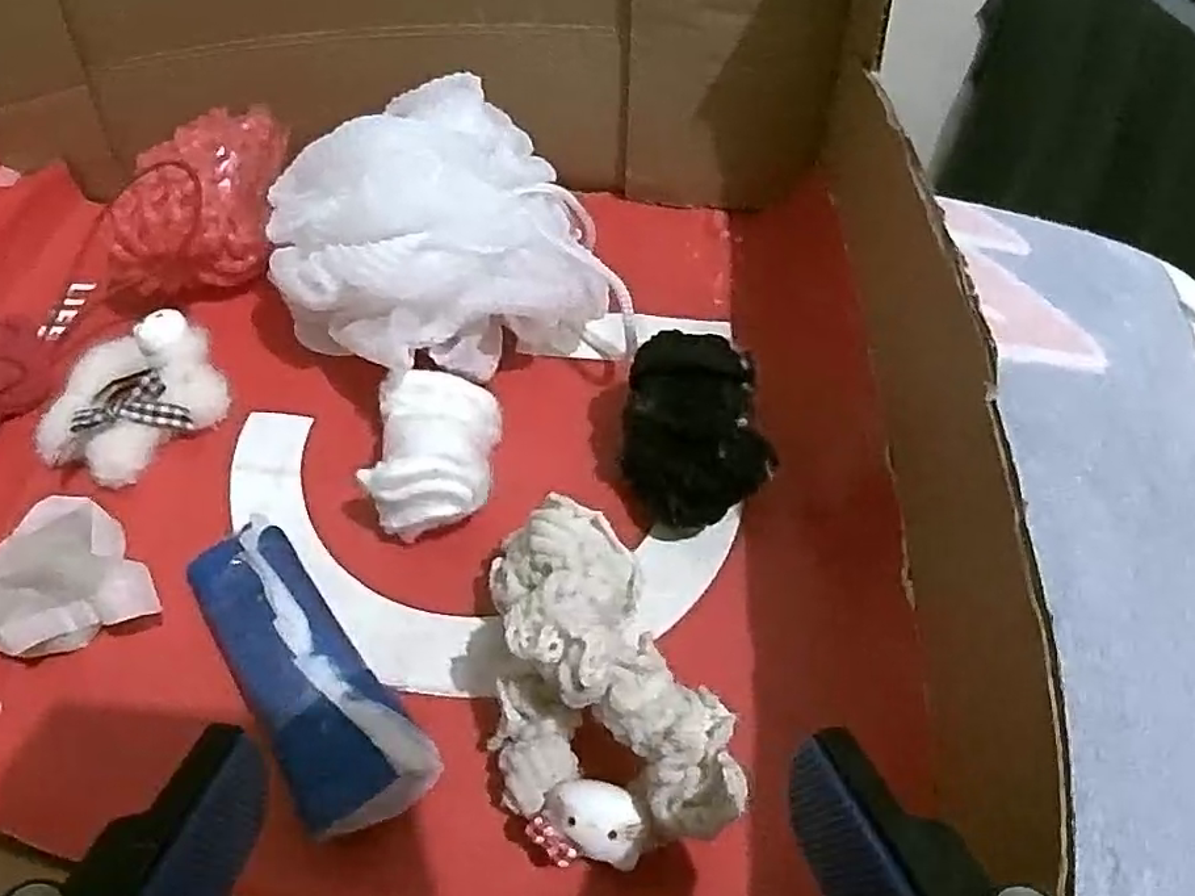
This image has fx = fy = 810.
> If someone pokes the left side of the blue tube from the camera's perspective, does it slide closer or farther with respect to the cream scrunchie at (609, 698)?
closer
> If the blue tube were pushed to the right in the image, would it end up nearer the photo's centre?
yes
